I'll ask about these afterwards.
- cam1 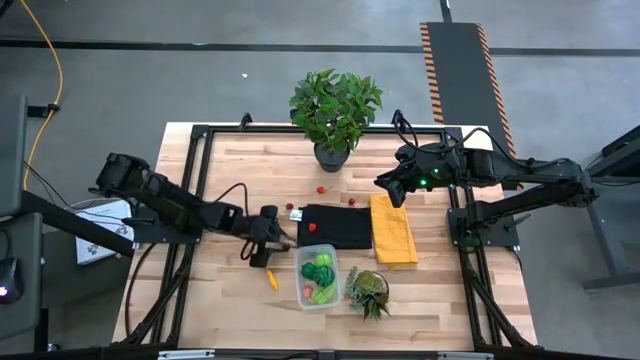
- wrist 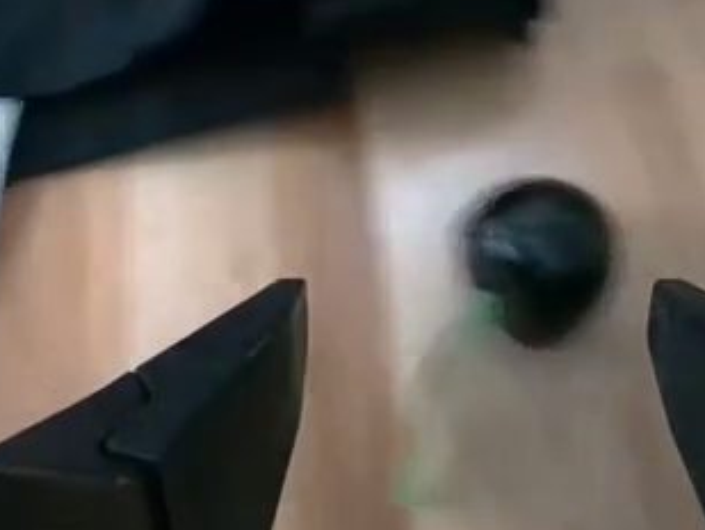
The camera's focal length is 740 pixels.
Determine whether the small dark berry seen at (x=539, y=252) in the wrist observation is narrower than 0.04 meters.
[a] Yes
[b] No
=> [a] Yes
